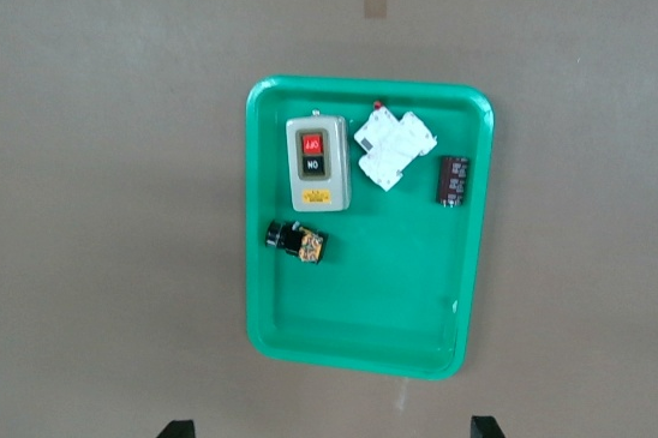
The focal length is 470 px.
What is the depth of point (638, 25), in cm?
44.9
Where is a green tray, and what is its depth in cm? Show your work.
Pixel: (374, 306)
Endpoints: (357, 370), (371, 81)
Size in pixels = √((371 − 357)² + (370 − 81)²) = 289 px
Real size ≈ 33.1 cm
Distance from the camera = focal length × real size ÷ size in pixels = 470 × 33.1 ÷ 289 = 53.8 cm
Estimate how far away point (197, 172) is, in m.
0.56
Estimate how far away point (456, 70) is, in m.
0.48
